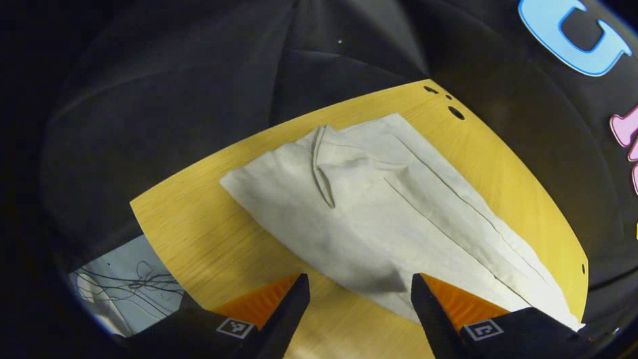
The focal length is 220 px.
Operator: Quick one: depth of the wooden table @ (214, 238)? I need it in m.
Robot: Depth: 0.15 meters.
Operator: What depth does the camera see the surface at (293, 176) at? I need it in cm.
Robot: Depth: 20 centimeters.
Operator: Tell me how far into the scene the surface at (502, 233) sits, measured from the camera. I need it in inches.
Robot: 9 inches from the camera.
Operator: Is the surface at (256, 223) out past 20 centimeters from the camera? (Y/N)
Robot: N
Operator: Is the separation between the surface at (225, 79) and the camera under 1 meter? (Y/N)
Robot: Y
